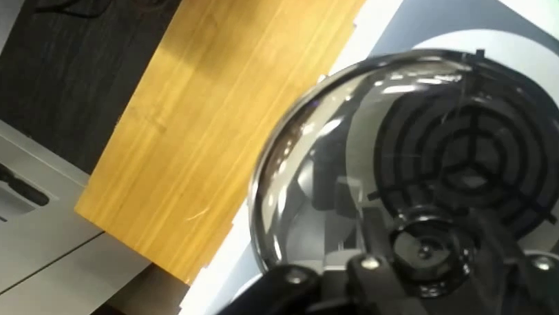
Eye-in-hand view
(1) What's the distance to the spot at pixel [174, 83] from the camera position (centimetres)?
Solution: About 79.8 cm.
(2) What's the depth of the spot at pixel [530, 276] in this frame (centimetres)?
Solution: 11.6 cm from the camera.
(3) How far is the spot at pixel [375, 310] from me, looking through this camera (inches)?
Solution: It's about 3.8 in away.
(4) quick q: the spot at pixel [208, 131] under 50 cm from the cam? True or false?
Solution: false
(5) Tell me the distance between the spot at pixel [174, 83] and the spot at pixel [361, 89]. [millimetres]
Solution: Around 670 mm, point to point.
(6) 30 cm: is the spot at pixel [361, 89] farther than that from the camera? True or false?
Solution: false
